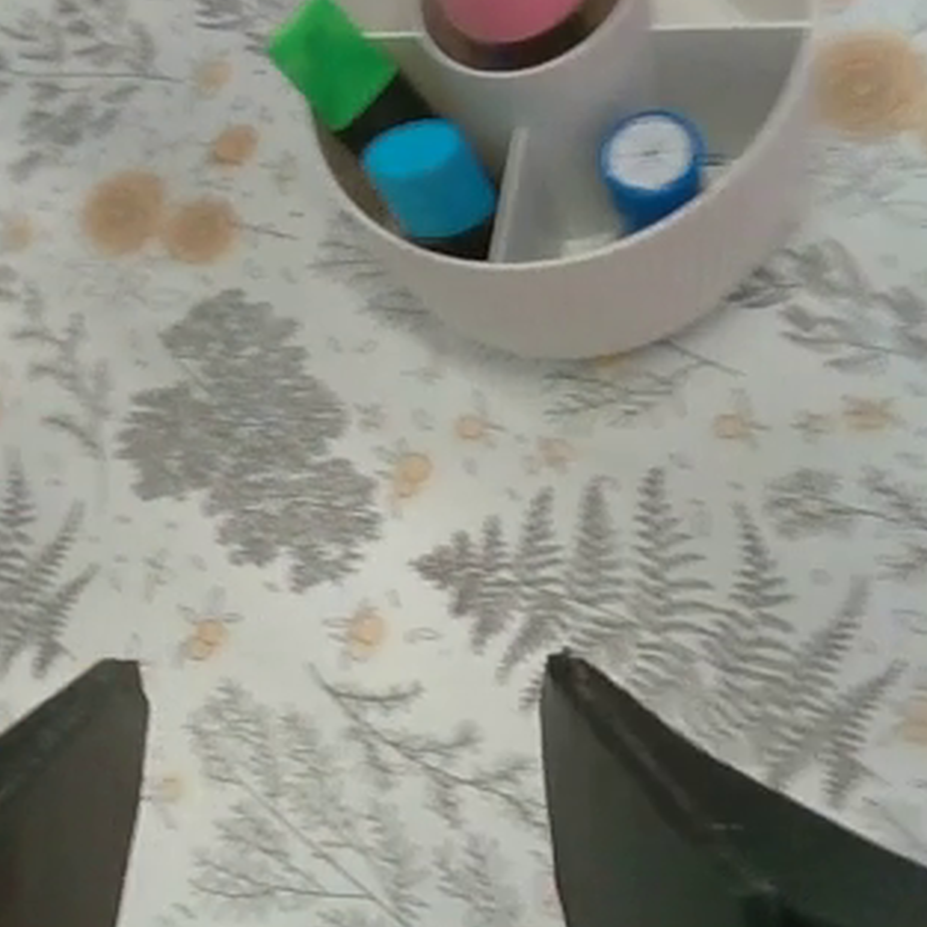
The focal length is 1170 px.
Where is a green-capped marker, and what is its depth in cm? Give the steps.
Location: (347, 78)
Opposite edges: (314, 110), (380, 47)
Size in pixels = √((380 - 314)² + (110 - 47)²) = 91 px
True size ≈ 2.7 cm
Distance = focal length × true size / size in pixels = 1170 × 2.7 / 91 = 34.7 cm
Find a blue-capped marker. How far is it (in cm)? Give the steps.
Location: (427, 179)
Opposite edges: (393, 220), (480, 168)
Size in pixels = √((480 - 393)² + (220 - 168)²) = 101 px
True size ≈ 2.7 cm
Distance = focal length × true size / size in pixels = 1170 × 2.7 / 101 = 31.3 cm
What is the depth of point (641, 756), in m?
0.107
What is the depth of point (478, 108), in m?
0.323
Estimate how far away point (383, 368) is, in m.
0.432
